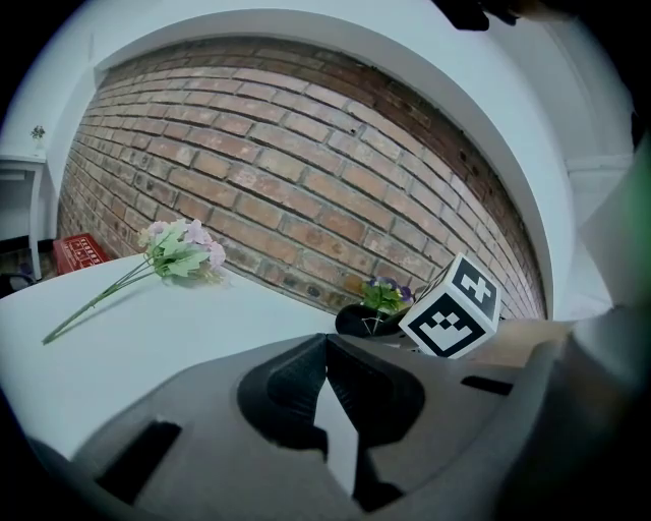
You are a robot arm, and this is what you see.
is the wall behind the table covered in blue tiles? no, the wall is made of reddish-brown bricks.
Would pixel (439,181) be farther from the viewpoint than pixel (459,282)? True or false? true
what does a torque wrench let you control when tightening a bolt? how much torque is applied
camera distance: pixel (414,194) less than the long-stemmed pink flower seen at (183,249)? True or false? false
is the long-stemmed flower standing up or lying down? lying down
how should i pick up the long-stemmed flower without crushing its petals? grip it gently by the stem
